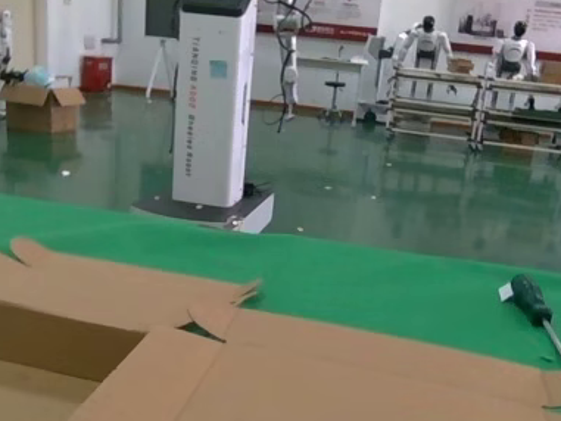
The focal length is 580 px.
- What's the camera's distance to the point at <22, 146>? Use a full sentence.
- The point at <22, 146> lies at roughly 444 cm from the camera.
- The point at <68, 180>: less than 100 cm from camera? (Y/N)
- N
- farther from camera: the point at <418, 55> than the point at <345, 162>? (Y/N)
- Y
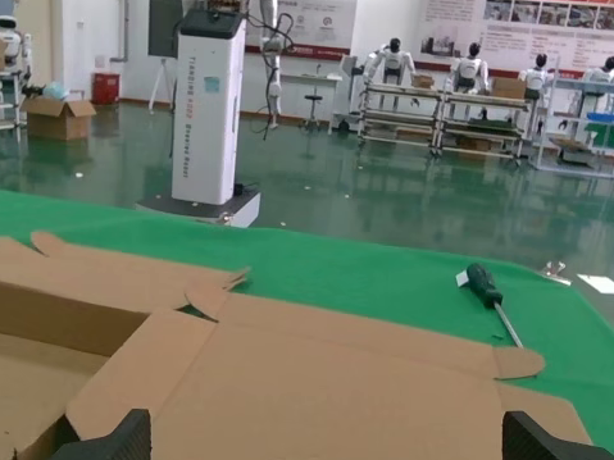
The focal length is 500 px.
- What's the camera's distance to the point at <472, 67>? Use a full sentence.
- The point at <472, 67> lies at roughly 570 cm from the camera.
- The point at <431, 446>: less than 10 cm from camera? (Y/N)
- N
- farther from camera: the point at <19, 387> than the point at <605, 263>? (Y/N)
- N
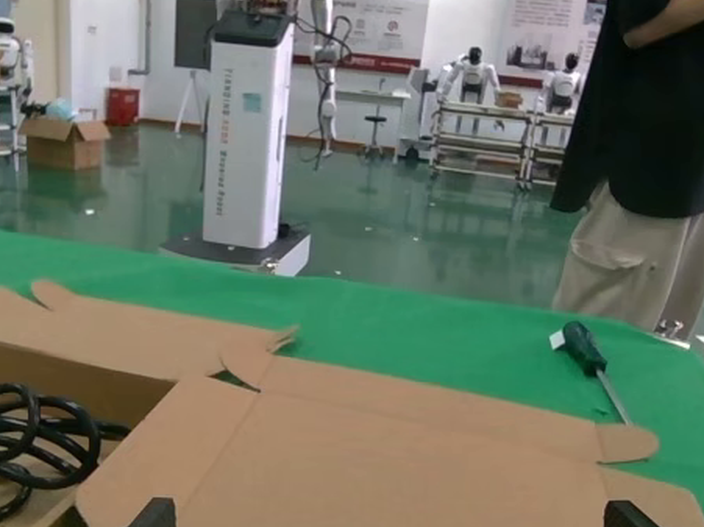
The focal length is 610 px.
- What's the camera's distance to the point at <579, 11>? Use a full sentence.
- The point at <579, 11> lies at roughly 589 cm from the camera.
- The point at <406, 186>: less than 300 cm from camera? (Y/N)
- N
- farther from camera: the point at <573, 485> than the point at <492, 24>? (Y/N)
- N
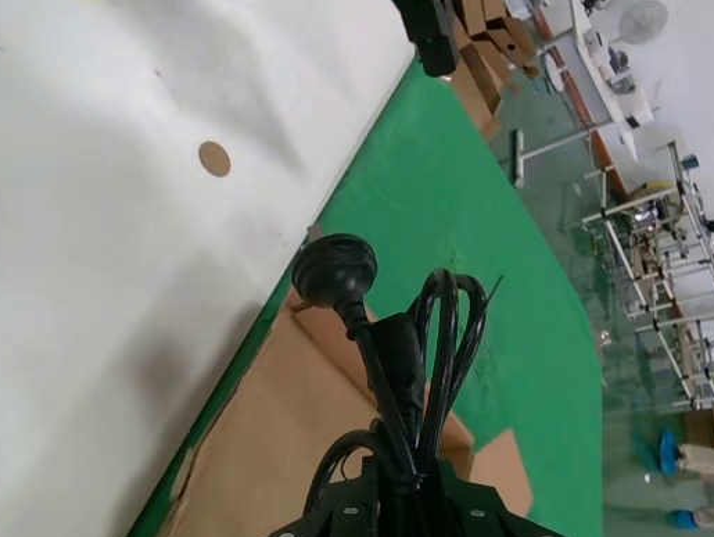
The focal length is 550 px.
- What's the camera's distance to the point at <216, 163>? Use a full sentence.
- The point at <216, 163> lies at roughly 38 cm from the camera.
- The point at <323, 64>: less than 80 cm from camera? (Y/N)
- Y
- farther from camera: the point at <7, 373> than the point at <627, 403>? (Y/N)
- N
